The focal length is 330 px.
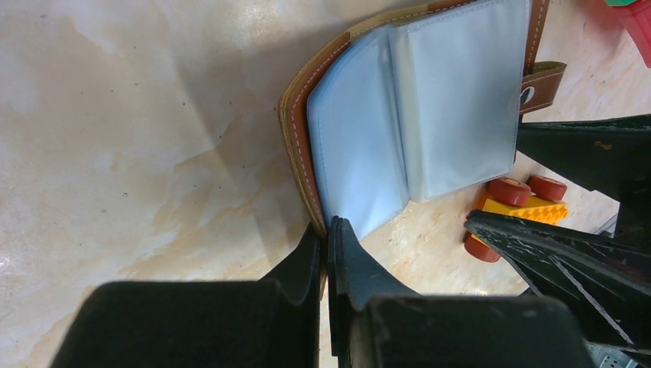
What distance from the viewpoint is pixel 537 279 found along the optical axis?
15.9 centimetres

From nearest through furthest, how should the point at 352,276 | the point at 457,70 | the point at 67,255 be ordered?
1. the point at 352,276
2. the point at 67,255
3. the point at 457,70

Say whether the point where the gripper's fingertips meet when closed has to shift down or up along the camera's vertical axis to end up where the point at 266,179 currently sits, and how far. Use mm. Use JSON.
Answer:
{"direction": "up", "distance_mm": 21}

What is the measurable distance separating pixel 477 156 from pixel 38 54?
0.582 feet

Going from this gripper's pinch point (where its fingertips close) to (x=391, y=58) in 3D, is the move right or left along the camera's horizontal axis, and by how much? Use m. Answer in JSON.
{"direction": "right", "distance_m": 0.025}

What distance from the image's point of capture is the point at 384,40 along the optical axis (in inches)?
5.20

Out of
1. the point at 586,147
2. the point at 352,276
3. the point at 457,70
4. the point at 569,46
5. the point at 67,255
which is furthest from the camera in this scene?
the point at 569,46

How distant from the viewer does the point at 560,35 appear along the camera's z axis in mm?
220

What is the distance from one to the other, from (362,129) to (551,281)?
11.6 cm

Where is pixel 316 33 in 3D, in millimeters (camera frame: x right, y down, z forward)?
(-6, -58, 128)

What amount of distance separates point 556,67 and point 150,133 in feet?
0.619

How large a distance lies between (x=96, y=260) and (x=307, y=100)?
0.309 ft

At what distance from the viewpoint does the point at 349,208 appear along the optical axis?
145 mm

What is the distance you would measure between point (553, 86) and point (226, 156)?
0.168 metres

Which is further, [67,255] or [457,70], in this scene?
[457,70]

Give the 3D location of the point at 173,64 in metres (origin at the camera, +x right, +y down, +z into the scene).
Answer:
(-0.051, -0.039, 0.106)

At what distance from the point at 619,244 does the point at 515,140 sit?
0.226 ft

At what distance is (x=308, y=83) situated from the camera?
0.107 metres

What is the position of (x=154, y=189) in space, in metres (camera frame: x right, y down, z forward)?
(-0.063, 0.002, 0.118)

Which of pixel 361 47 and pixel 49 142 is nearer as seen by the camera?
pixel 49 142

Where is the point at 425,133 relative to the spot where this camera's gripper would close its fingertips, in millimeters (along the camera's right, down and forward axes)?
(44, -43, 5)

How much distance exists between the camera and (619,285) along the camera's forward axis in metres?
0.130

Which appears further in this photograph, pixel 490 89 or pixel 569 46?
pixel 569 46

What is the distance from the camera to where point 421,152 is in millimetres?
160

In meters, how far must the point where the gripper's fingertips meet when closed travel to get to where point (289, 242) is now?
0.027

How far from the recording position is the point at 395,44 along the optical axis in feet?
0.436

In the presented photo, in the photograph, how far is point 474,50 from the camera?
14.2 cm
